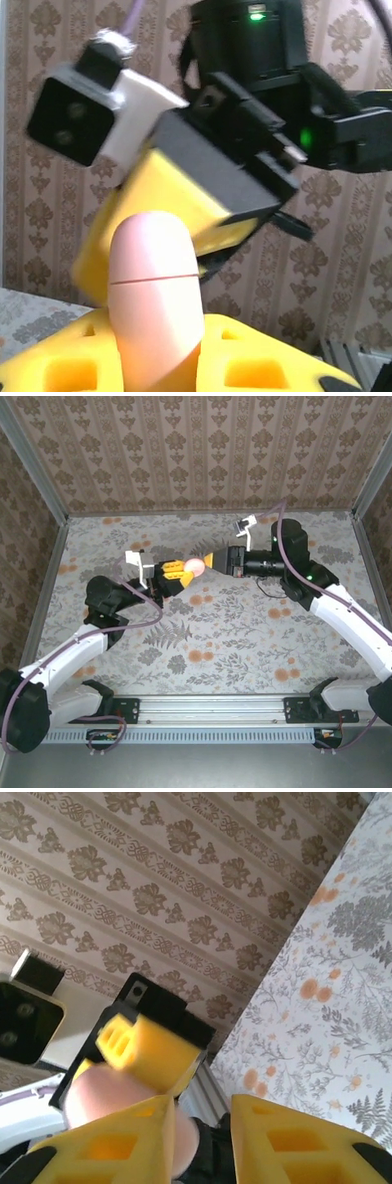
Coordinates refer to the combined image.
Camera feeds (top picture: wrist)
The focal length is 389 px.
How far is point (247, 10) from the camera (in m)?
0.219
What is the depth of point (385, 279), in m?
0.693
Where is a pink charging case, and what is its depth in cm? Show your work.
Location: (154, 317)
Opposite edges: (109, 321), (202, 310)
Span in the image = √((202 - 109)² + (321 - 310)²) = 94 px
Real span ≈ 1.9 cm
Depth = focal length × real span / span in the image = 389 × 1.9 / 94 = 7.9 cm
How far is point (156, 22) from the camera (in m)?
0.721
